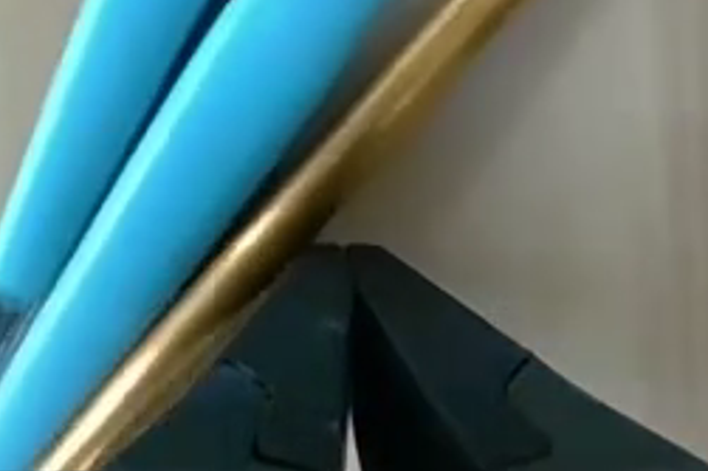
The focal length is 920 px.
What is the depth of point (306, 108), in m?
0.102
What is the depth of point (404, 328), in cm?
8.1
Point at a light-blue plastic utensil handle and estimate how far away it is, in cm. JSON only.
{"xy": [280, 40], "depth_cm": 9.8}
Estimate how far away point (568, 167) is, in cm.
11.7
